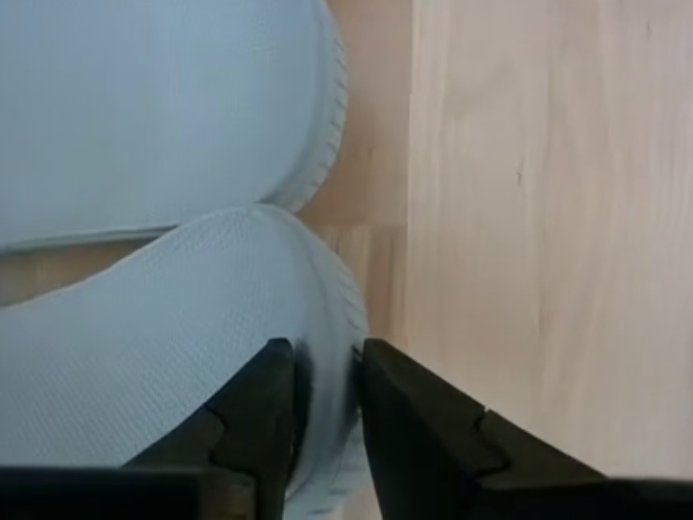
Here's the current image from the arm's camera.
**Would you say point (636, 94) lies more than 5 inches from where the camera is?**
Yes

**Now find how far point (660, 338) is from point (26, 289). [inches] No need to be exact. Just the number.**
8

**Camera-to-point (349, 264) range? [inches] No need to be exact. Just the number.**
8

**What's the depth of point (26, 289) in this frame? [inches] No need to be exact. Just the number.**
7

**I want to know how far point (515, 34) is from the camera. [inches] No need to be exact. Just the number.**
8

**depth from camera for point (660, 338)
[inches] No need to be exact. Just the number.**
7

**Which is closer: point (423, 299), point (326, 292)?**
point (326, 292)

